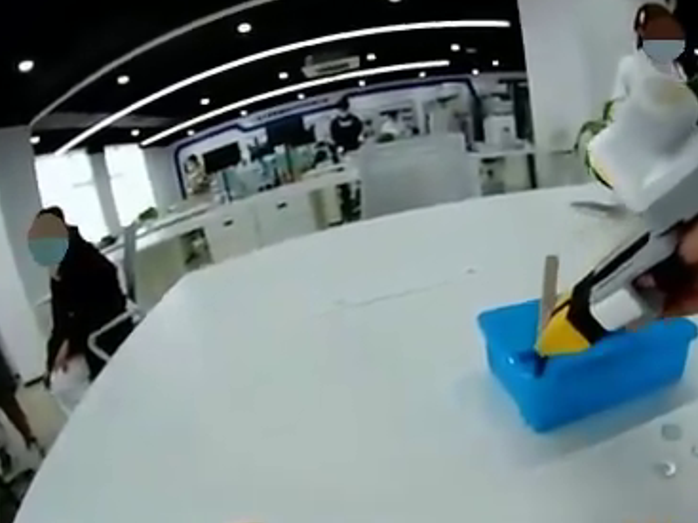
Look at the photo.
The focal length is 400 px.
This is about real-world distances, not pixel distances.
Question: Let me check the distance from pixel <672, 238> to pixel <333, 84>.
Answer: Around 5.40m.

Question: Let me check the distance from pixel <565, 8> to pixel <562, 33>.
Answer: Around 0.22m.

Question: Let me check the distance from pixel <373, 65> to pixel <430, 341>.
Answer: Around 5.22m.

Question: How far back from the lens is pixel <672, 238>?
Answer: Around 0.16m.

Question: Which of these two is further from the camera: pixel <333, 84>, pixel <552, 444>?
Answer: Pixel <333, 84>.

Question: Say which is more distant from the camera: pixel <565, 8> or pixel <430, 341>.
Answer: Pixel <565, 8>.

